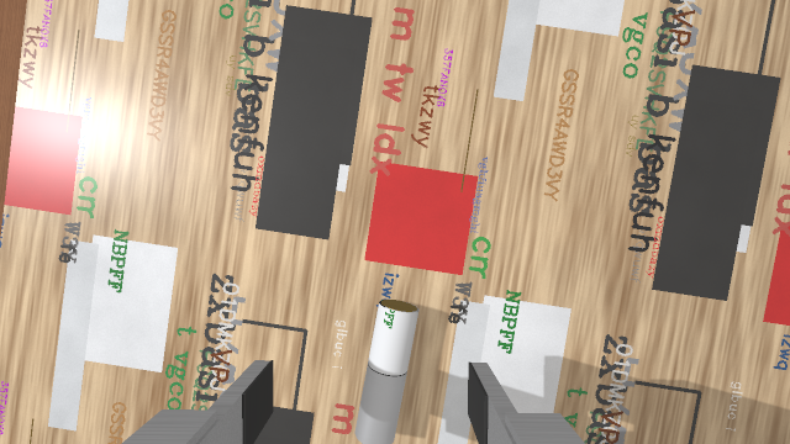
<question>fingertips to the battery at <386, 371>, forward component along the gripper's pointing direction only (inches)?</question>
<answer>0.9</answer>
<question>Say whether the arm needs to shift left or right to align with the spot at <395, 31>.</question>
<answer>right</answer>
<question>In which lateral direction, left or right, does the spot at <758, 205> sit relative to the gripper?</question>
<answer>right</answer>
<question>Side offset from my fingertips to the spot at <715, 54> (inches)? Positive means right.</question>
<answer>7.1</answer>
<question>How much up-down offset separates the spot at <715, 54> from the TCP's approach line in the tool frame (inches)? Count up as positive.</question>
<answer>6.2</answer>
